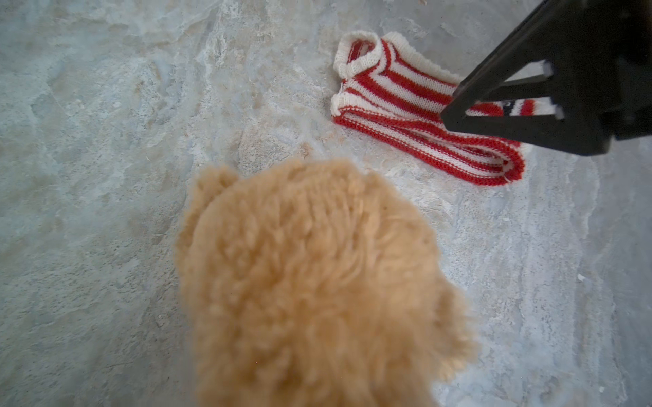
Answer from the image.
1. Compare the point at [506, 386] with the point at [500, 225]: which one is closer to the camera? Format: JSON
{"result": "point at [506, 386]"}
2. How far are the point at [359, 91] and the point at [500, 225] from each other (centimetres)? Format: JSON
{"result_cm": 17.1}
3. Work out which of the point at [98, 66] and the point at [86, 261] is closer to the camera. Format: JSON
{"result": "point at [86, 261]"}
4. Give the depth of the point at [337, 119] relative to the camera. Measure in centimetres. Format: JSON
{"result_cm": 20.1}
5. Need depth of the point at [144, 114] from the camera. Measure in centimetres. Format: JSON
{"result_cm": 19.0}
